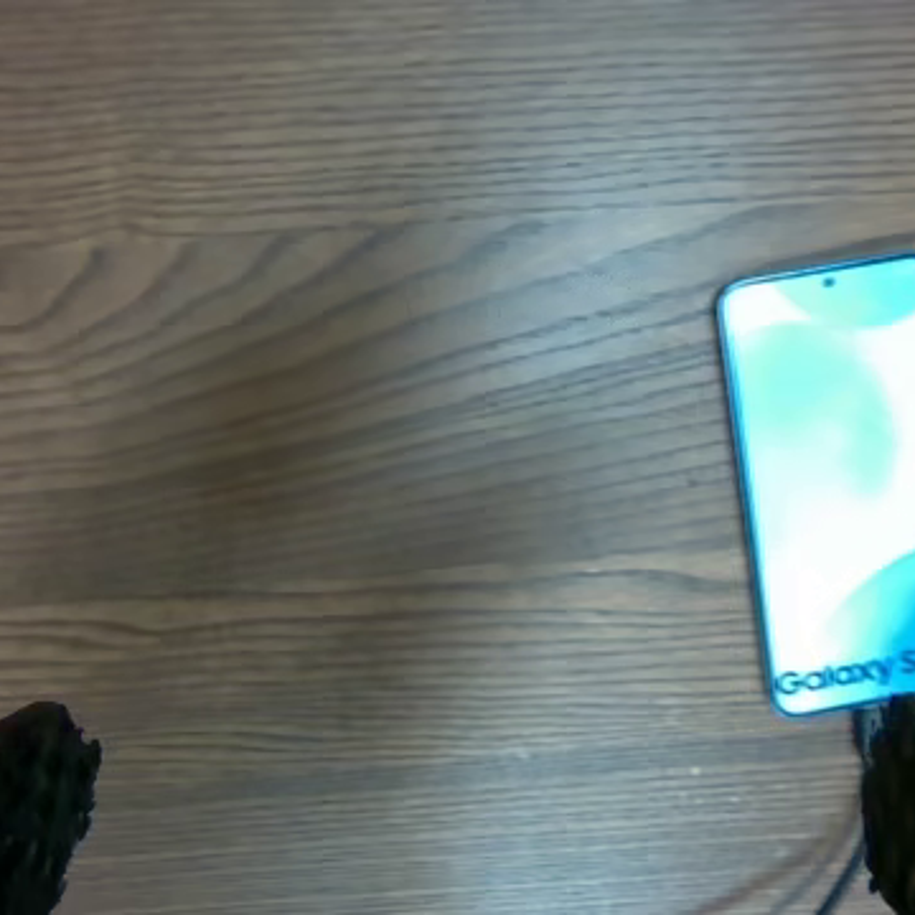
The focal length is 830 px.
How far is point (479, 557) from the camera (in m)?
0.295
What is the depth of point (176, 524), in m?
0.289
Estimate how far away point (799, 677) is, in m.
0.298
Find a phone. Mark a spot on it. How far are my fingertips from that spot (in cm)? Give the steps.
Where the fingertips would meet: pixel (479, 751), depth ≈ 9.5 cm
Phone: pixel (832, 329), depth ≈ 28.1 cm
Forward = object depth − fingertip depth = 28.1 − 9.5 = 18.6 cm
Right of the fingertips ≈ 11.9 cm
Down from the fingertips ≈ -7.8 cm
Distance = √(forward² + right² + down²) = √(18.6² + 11.9² + (-7.8)²) = 23.4 cm
